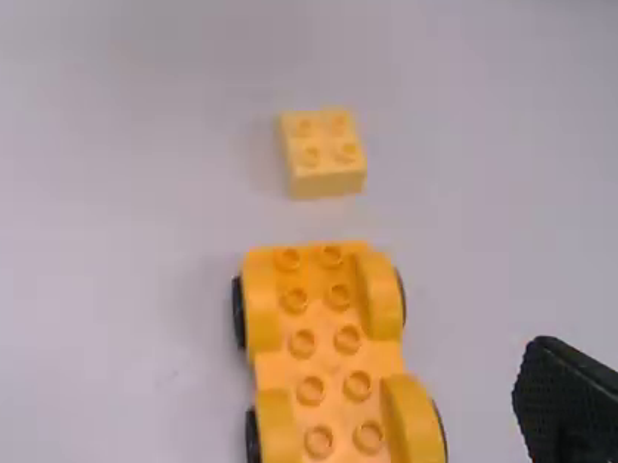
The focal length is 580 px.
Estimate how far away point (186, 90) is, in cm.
30.1
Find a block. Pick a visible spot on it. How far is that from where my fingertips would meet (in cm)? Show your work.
Where the fingertips would meet: pixel (241, 372), depth ≈ 9.5 cm
Block: pixel (325, 161), depth ≈ 25.1 cm
Ahead = object depth − fingertip depth = 25.1 − 9.5 = 15.6 cm
Right of the fingertips ≈ 3.7 cm
Down from the fingertips ≈ -3.5 cm
Total distance = √(ahead² + right² + down²) = √(15.6² + 3.7² + (-3.5)²) = 16.4 cm
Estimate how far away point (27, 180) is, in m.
0.27
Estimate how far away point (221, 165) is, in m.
0.27
